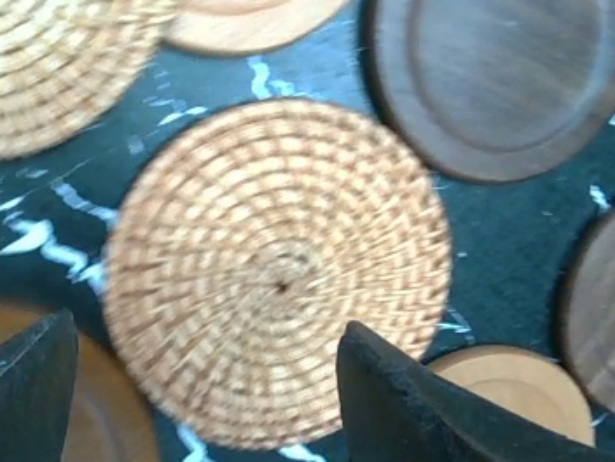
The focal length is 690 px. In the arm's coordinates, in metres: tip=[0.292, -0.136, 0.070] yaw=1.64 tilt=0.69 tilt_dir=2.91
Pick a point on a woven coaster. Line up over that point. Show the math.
Woven coaster: at (287, 221)
Spot straight below the gripper: (164, 282)
Gap right in the image ≈ 0.035 m
Gap up in the image ≈ 0.017 m
Image right, in the arm's axes = (cos(yaw), sin(yaw)) = (cos(1.64), sin(1.64)) = (-0.069, 0.998)
Image up, in the arm's axes = (-sin(yaw), cos(yaw)) = (-0.998, -0.069)
Move = gap right × image right + gap up × image up = 0.035 × (-0.069, 0.998) + 0.017 × (-0.998, -0.069) = (-0.019, 0.034) m
Goal = tip + move = (0.292, -0.136) + (-0.019, 0.034) = (0.273, -0.102) m
Length of the move = √((-0.019)² + 0.034²) = 0.039 m
Lined up to begin with (within 0.02 m)? 0.039 ≥ 0.02, so no
